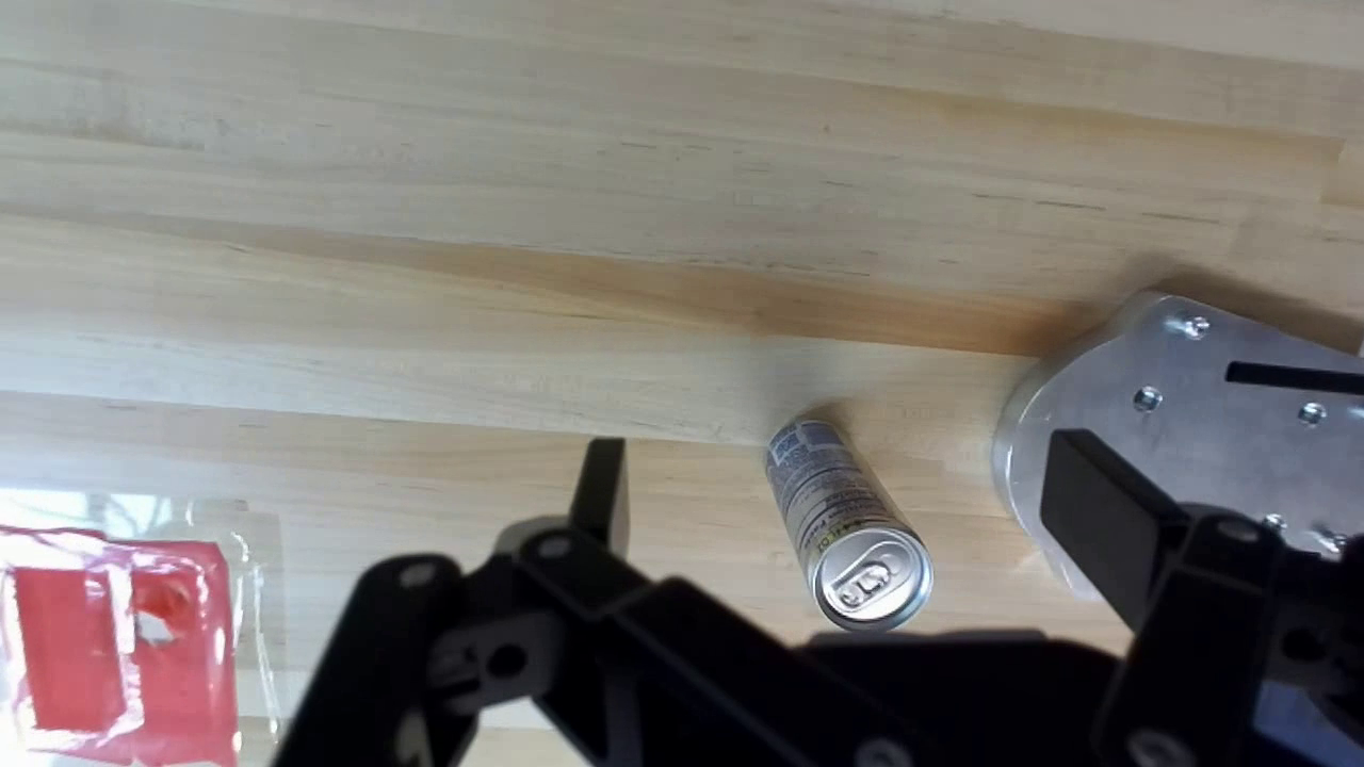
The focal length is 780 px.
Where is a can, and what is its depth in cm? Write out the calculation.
Position in the image: (834, 505)
Endpoints: (797, 557), (887, 492)
Span in pixels = sqrt((887 - 797)**2 + (557 - 492)**2) = 111 px
Actual span ~ 5.3 cm
Distance from the camera = focal length * actual span / span in pixels = 780 * 5.3 / 111 = 37.2 cm
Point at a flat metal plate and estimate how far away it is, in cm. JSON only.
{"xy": [1210, 442], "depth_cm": 44.9}
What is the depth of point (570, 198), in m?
0.41
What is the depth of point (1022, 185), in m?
0.42
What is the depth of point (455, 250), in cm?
41.9
